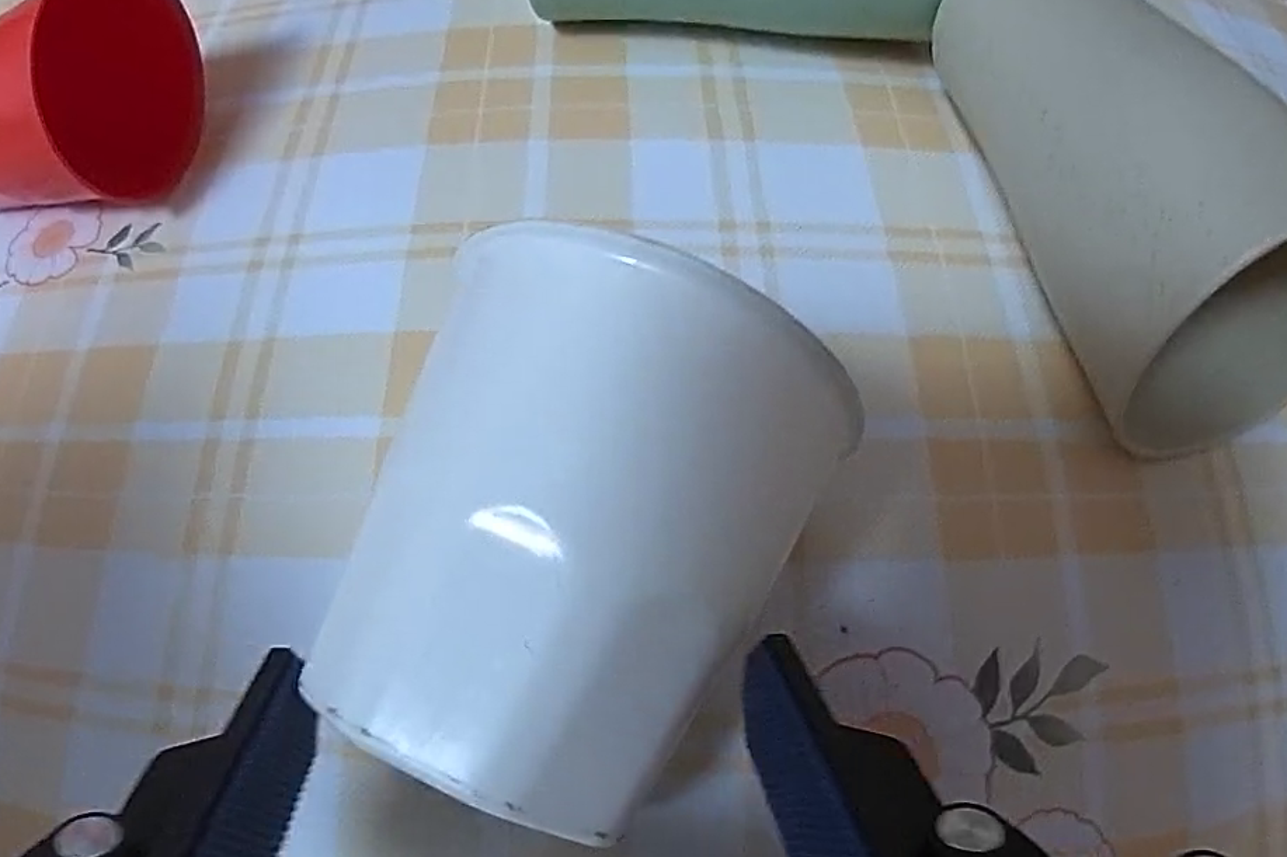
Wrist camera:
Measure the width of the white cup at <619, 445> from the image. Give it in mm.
51 millimeters
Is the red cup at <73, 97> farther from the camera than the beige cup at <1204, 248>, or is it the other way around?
the red cup
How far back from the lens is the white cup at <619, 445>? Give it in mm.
96 millimeters
